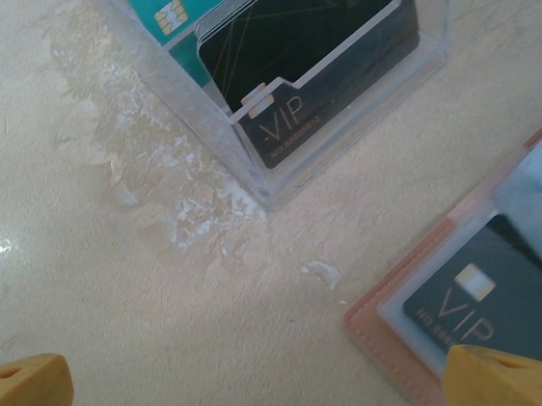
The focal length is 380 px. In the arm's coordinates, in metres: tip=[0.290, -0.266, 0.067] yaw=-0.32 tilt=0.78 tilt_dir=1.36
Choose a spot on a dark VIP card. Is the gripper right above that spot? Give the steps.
Dark VIP card: at (495, 298)
Where the gripper would land: (266, 361)
Error right in the image ≈ 0.078 m
Error up in the image ≈ 0.021 m
Image right, in the arm's axes = (cos(yaw), sin(yaw)) = (cos(-0.32), sin(-0.32)) = (0.949, -0.315)
Image up, in the arm's axes = (-sin(yaw), cos(yaw)) = (0.315, 0.949)
Move = error right × image right + error up × image up = 0.078 × (0.949, -0.315) + 0.021 × (0.315, 0.949) = (0.081, -0.005) m
Target = tip + move = (0.290, -0.266) + (0.081, -0.005) = (0.371, -0.271) m
Distance to move = √(0.081² + (-0.005)²) = 0.081 m
Lined up (within 0.02 m)? 0.081 ≥ 0.02, so no
